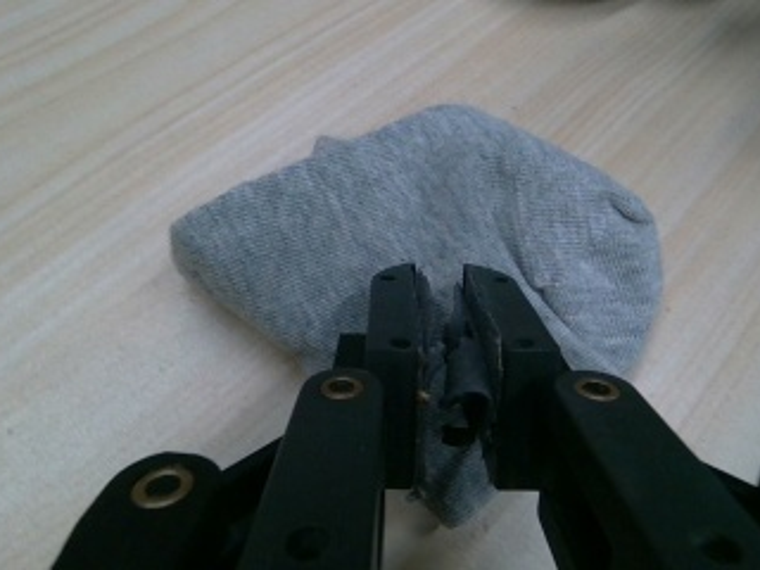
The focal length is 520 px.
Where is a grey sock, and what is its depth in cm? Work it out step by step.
Pixel: (447, 191)
Edge pixels: (172, 234), (656, 241)
Apparent size = sqrt((656 - 172)**2 + (241 - 234)**2) = 484 px
Physical size ~ 9.4 cm
Distance = focal length * physical size / apparent size = 520 * 9.4 / 484 = 10.1 cm
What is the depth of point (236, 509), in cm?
6.0
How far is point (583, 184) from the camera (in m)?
0.104
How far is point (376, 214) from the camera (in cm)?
10.1
